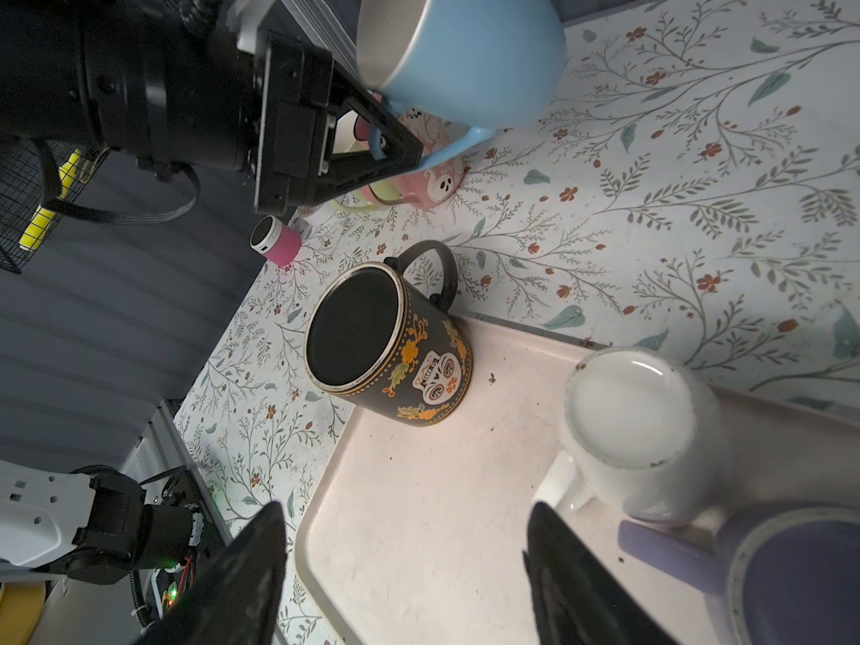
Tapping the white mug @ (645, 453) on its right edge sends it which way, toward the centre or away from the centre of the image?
toward the centre
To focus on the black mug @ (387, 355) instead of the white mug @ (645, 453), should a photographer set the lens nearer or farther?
farther
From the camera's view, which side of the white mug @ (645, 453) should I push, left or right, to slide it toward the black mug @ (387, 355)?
right
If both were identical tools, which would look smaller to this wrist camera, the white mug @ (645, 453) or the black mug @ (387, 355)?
the black mug
